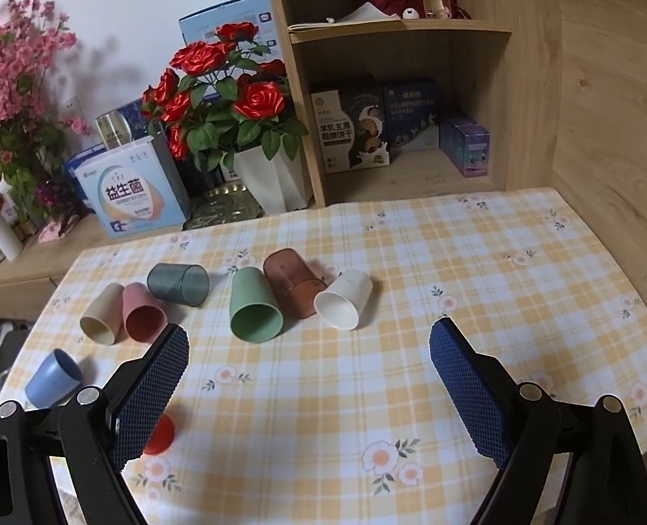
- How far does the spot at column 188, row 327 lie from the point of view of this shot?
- Depth: 0.488 m.
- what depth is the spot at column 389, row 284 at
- I'd say 0.495 m.
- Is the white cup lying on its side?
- Yes, it is.
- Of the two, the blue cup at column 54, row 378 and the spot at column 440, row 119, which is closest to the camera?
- It's the blue cup at column 54, row 378.
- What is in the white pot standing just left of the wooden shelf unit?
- It is a bunch of red roses with green leaves.
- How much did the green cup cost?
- The photo can't show its price.
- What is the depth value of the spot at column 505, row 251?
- Looks like 0.500 m.
